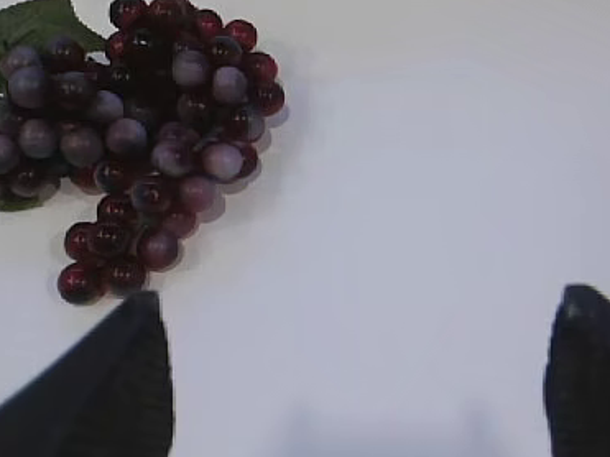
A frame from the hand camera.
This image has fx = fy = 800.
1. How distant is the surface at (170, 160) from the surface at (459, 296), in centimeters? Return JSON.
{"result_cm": 14.5}
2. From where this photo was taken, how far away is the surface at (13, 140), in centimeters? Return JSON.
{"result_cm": 38.0}
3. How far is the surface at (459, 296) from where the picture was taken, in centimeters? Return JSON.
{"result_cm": 37.1}
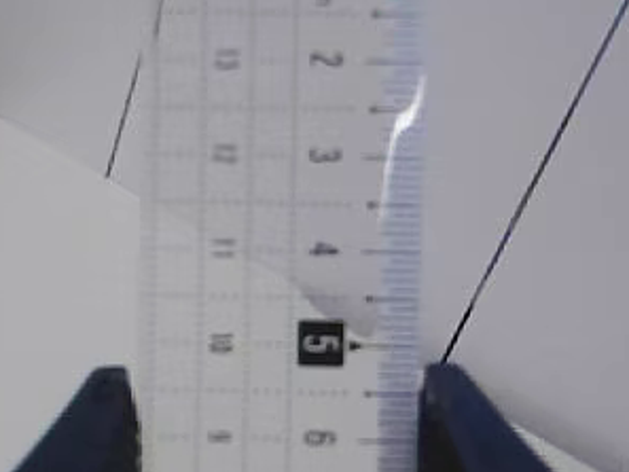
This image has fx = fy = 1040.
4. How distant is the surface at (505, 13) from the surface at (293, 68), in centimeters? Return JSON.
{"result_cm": 77.7}
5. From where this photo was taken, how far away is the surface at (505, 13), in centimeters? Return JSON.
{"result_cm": 85.3}
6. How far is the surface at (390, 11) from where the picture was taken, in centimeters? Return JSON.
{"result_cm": 10.9}
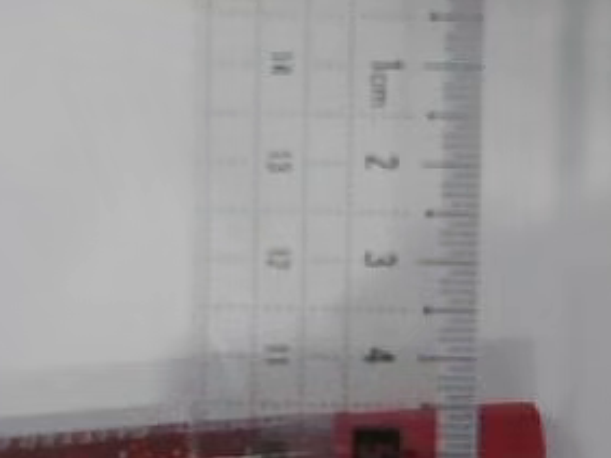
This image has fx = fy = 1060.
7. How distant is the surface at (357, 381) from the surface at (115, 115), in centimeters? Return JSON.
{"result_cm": 8.6}
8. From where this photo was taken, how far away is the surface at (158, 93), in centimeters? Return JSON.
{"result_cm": 18.7}
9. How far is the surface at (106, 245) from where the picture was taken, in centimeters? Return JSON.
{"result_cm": 18.4}
